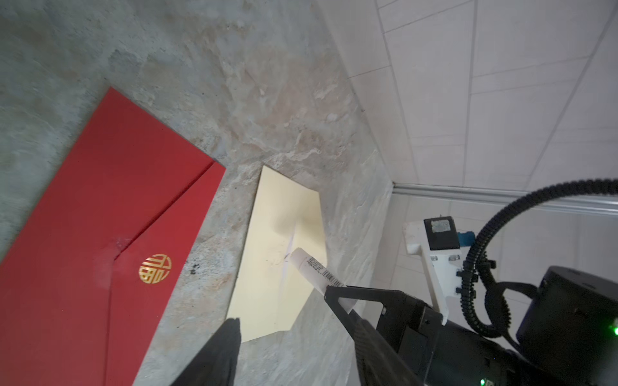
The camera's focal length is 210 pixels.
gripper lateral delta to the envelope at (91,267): 15.3 centimetres left.
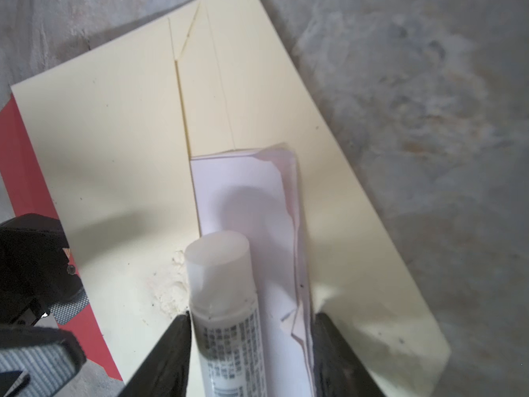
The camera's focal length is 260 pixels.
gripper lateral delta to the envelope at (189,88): 2.0 centimetres left.
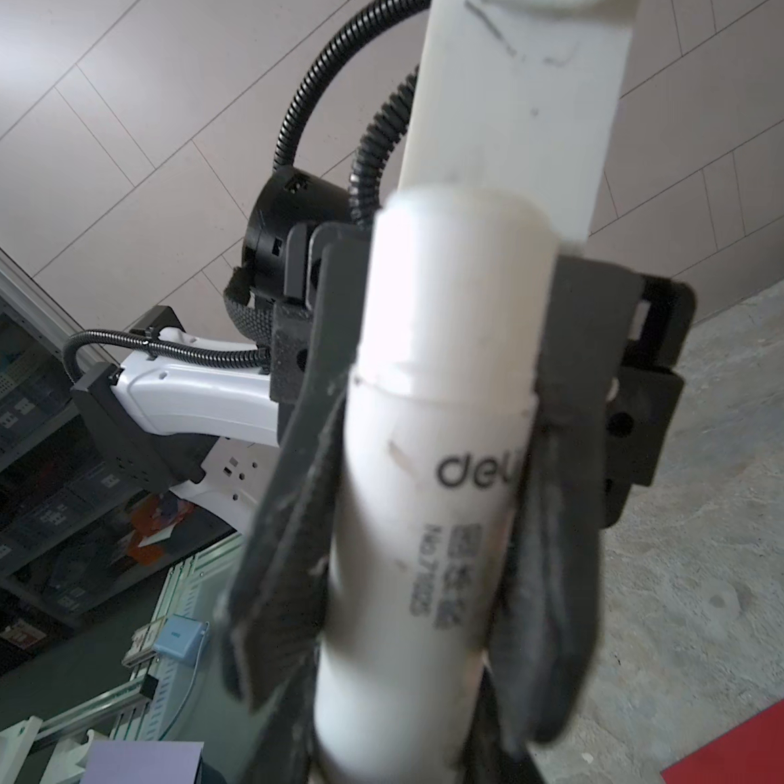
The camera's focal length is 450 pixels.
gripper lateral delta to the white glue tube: 1.1 centimetres right.
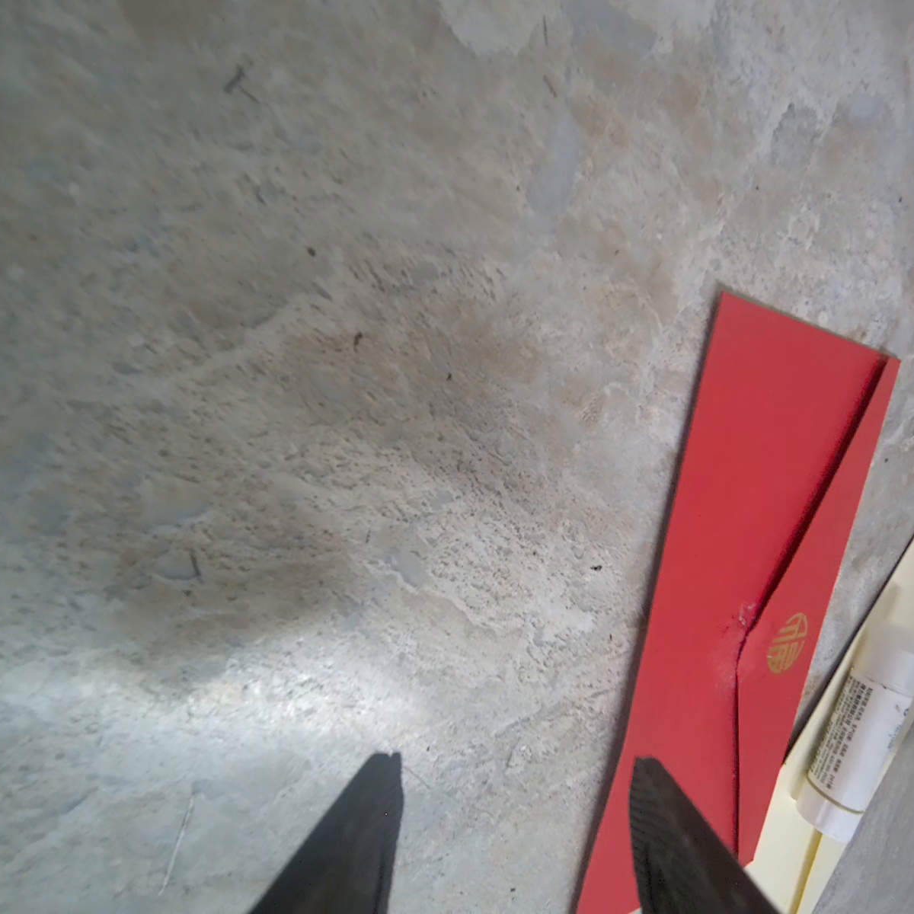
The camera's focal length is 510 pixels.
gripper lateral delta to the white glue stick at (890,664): 18.7 centimetres right.
